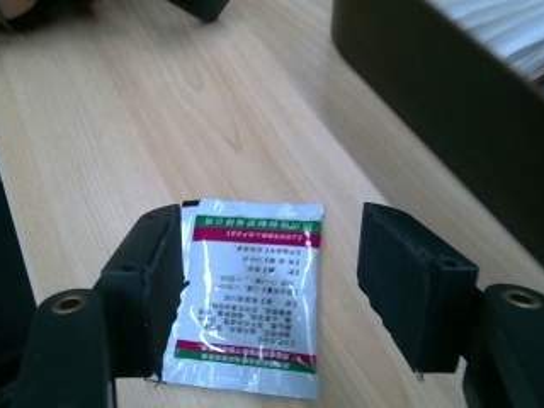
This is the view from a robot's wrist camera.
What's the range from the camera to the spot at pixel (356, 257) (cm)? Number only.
16.7
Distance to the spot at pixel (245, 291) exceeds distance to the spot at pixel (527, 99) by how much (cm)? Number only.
3.6
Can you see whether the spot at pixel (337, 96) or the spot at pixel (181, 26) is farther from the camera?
spot at pixel (181, 26)
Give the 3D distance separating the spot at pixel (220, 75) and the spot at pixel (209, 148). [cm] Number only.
5.0
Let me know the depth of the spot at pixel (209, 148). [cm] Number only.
19.5
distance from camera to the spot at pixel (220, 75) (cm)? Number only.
21.5
